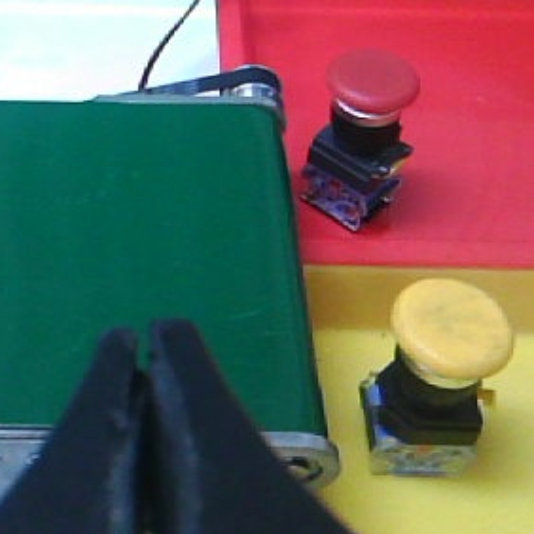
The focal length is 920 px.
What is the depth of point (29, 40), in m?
0.533
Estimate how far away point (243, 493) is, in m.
0.076
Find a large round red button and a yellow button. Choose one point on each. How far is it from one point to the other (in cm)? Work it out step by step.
Large round red button: pixel (373, 82), depth ≈ 38.1 cm
Yellow button: pixel (449, 326), depth ≈ 29.4 cm
Gap in the image plane ≈ 8.3 cm
Depth gap = 38.1 - 29.4 = 8.7 cm
Straight-line distance = √(gap in the image plane² + depth gap²) = √(8.3² + 8.7²) = 12.0 cm
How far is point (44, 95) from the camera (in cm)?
49.7
